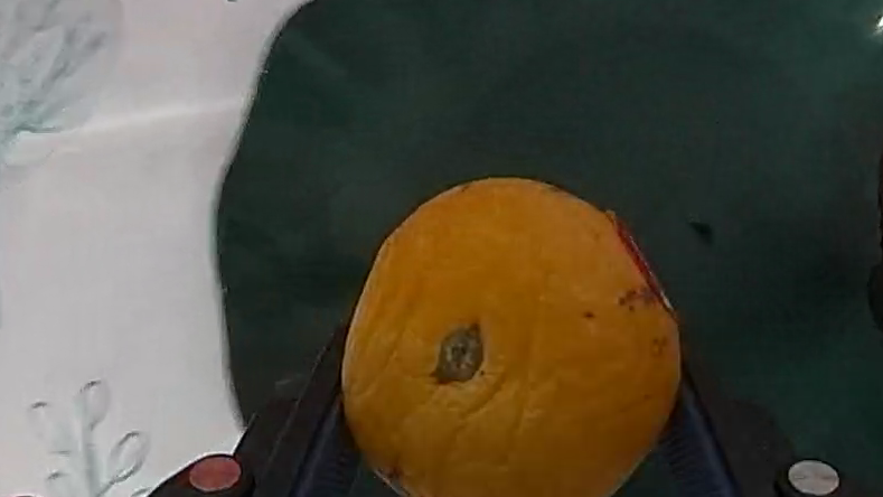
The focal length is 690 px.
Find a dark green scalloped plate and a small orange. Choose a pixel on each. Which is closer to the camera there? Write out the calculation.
Dark green scalloped plate: at (654, 40), depth ~ 19.8 cm
Small orange: at (510, 369), depth ~ 8.4 cm
Depths: 8.4 < 19.8
Answer: small orange
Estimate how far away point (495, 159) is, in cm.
18.1
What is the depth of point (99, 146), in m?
0.178
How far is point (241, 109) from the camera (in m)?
0.187
